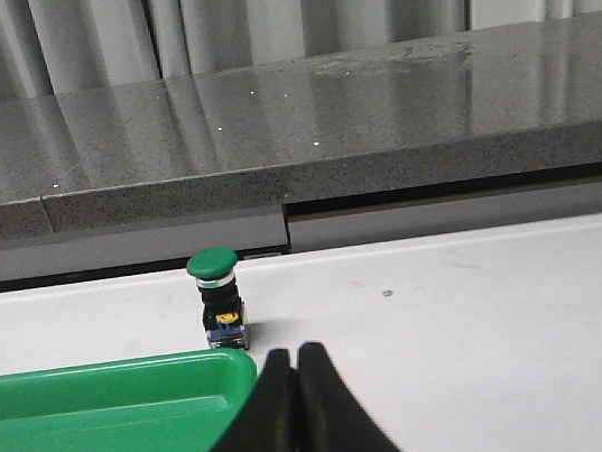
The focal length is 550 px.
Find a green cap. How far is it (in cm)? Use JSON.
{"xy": [210, 264], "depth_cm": 40.3}
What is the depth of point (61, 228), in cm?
54.6
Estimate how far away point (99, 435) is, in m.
0.377
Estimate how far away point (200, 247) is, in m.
0.571
